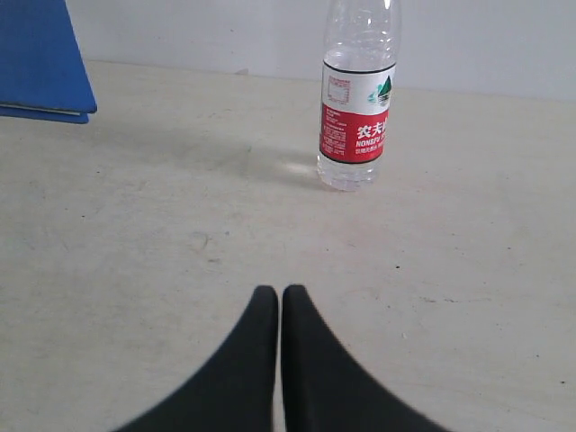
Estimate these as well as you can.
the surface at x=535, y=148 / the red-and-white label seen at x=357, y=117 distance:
251mm
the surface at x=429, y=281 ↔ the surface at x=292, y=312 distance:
273mm
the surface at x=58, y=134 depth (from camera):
534mm
